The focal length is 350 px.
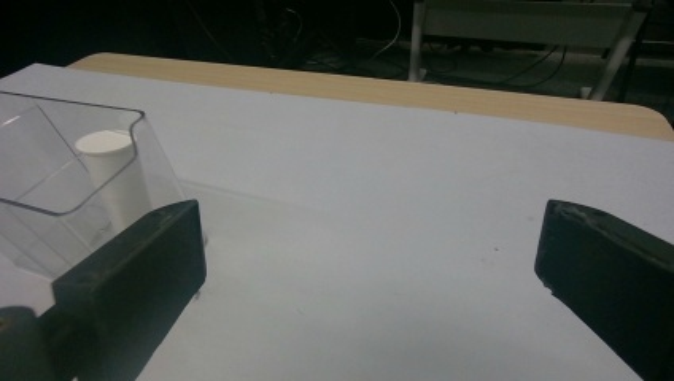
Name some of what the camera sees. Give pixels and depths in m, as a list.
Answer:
- cylinder (115, 180): 0.161 m

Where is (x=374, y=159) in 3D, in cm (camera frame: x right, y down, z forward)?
(3.2, -2.6, 29.3)

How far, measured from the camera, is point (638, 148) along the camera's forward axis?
11.02 inches

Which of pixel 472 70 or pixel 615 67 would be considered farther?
pixel 472 70

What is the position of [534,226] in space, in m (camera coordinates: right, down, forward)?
(0.134, 0.025, 0.232)

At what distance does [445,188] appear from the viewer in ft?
0.863

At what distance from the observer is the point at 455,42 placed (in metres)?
1.809

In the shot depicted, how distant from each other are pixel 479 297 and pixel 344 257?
0.083 metres

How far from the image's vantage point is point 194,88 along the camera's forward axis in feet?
1.351

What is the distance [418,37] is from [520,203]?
1.389 m

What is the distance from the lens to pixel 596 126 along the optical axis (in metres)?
0.329

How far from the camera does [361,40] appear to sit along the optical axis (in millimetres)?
1875

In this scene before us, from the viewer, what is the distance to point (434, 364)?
0.174 meters

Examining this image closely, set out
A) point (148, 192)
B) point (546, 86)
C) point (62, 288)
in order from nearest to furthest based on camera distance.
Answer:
point (62, 288) → point (148, 192) → point (546, 86)

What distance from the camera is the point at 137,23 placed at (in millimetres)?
1242

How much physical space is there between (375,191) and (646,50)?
2053 millimetres

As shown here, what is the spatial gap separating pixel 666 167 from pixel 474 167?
143 mm

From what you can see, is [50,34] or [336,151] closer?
[336,151]
